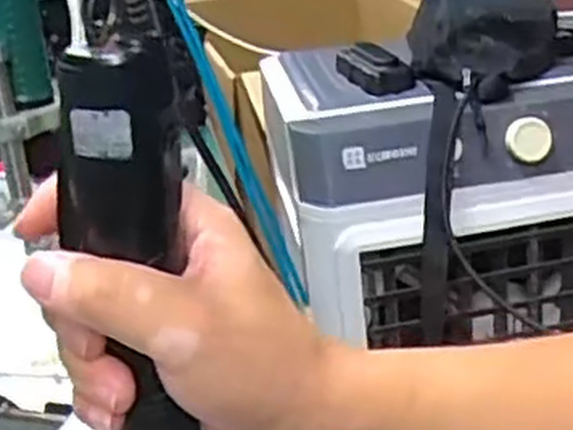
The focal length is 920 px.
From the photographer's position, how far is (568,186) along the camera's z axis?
2.669ft

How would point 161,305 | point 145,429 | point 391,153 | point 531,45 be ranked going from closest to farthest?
point 161,305 < point 145,429 < point 391,153 < point 531,45

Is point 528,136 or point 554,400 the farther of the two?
point 528,136

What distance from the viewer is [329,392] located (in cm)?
35.2

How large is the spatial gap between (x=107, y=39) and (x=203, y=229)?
0.082 m

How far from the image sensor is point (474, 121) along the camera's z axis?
2.603ft

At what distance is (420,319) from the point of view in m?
0.843

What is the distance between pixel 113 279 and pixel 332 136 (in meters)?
0.485

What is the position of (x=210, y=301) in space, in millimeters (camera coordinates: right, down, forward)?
(-27, 31, 336)

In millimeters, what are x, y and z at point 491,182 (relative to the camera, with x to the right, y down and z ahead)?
(183, -29, 803)

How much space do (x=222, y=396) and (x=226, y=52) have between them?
2.917 ft

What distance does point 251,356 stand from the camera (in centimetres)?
33.4

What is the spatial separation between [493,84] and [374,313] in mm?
235

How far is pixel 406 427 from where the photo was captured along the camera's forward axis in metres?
0.363

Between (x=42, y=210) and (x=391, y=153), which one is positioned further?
(x=391, y=153)

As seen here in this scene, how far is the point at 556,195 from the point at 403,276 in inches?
6.44

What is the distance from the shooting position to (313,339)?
1.182 ft

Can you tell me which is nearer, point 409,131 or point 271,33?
point 409,131

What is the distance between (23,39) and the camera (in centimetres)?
54.4

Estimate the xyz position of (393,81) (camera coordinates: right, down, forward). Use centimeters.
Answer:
(9.9, -12.3, 83.7)

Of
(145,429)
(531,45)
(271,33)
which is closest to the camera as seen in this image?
(145,429)

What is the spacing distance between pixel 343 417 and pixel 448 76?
0.544 meters

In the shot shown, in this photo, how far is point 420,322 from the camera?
2.766 ft
